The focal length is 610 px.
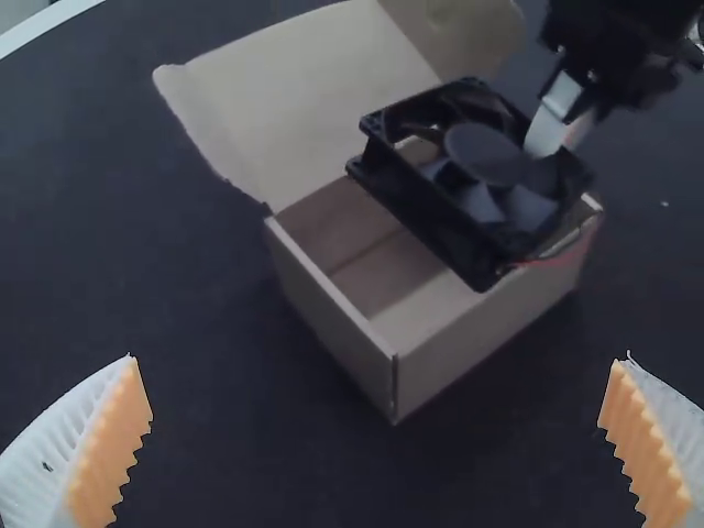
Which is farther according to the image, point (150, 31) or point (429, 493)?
point (150, 31)

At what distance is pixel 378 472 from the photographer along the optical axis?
1.172ft

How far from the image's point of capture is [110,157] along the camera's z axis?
538 millimetres

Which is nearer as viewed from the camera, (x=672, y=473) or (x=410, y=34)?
(x=672, y=473)

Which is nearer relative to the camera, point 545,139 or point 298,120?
point 545,139

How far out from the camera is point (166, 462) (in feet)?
1.182

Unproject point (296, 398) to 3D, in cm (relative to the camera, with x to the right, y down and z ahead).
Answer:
(-5.4, 8.1, 38.9)

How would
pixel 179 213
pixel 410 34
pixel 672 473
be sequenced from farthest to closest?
pixel 179 213, pixel 410 34, pixel 672 473

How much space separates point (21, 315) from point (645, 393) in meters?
0.480

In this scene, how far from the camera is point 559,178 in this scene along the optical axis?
300mm

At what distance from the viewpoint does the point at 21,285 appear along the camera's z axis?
17.65 inches

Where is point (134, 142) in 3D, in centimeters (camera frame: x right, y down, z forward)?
(-24.4, -13.2, 54.9)

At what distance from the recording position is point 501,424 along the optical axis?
373 millimetres

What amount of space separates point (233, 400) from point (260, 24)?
485 mm

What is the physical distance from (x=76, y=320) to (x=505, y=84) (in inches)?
18.23

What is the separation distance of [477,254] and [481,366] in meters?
0.132

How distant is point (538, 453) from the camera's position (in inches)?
14.14

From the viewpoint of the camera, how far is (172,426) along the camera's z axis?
37.6cm

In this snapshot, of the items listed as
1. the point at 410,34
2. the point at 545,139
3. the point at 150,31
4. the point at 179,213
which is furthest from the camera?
the point at 150,31

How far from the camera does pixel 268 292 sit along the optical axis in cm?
43.9

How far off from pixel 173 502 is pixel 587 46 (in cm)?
35.7

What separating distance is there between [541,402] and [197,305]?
0.255m

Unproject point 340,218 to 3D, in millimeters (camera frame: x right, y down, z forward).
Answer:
(-26, -38, 411)
